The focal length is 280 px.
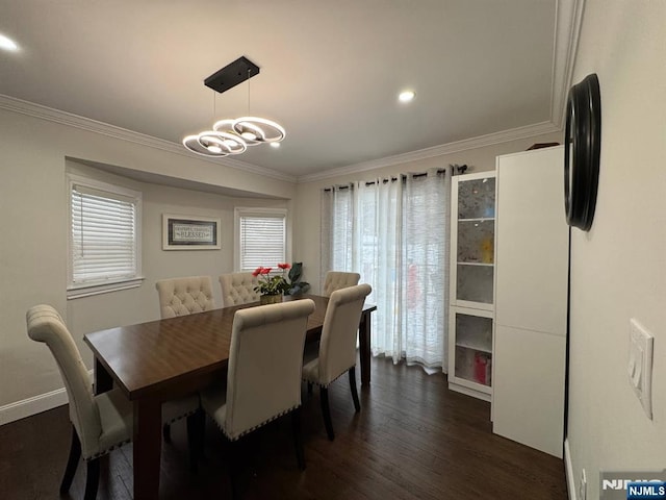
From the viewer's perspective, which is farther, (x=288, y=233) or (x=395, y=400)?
(x=288, y=233)

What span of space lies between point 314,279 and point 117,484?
3207mm

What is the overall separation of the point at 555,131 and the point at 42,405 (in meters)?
5.25

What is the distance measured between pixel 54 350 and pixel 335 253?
129 inches

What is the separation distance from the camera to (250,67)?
6.03ft

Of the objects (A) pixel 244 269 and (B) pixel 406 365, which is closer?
(B) pixel 406 365

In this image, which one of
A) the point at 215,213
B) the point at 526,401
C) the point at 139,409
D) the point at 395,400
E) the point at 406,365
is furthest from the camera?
the point at 215,213

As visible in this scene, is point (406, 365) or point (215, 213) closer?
point (406, 365)

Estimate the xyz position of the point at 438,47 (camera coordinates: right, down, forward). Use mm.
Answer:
(631, -1209, 1672)

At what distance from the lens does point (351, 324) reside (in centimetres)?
227

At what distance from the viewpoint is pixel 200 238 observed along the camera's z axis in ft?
13.4

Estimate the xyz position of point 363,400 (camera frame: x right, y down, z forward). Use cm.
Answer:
(29, 141, 263)

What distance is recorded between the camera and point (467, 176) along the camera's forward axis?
270 centimetres

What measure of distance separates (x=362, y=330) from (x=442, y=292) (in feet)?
3.45

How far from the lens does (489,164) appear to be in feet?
9.92

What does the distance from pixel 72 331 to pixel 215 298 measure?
169 centimetres

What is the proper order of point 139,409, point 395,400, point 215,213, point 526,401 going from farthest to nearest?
1. point 215,213
2. point 395,400
3. point 526,401
4. point 139,409

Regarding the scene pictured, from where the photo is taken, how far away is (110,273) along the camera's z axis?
3.14 meters

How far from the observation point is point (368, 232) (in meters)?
3.90

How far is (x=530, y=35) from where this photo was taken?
1565mm

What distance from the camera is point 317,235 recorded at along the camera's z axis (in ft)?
14.9

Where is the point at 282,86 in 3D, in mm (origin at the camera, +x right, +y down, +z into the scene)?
(-377, -1218, 2092)

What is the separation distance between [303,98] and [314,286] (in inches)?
116
